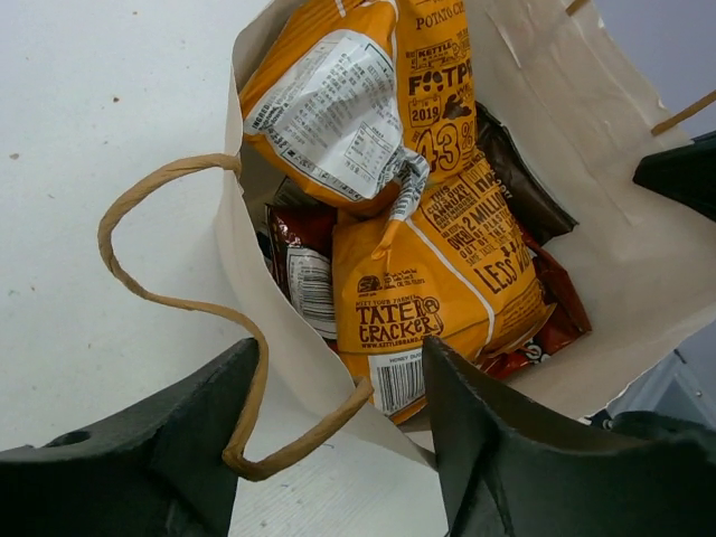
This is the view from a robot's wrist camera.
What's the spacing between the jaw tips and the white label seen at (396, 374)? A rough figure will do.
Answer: 3 in.
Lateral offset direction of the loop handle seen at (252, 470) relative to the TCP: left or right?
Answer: Left.
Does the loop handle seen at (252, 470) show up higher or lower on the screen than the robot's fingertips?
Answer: Lower.
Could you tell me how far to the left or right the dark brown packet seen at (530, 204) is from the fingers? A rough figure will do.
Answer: 4 in right.
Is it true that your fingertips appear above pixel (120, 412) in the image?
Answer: Yes.
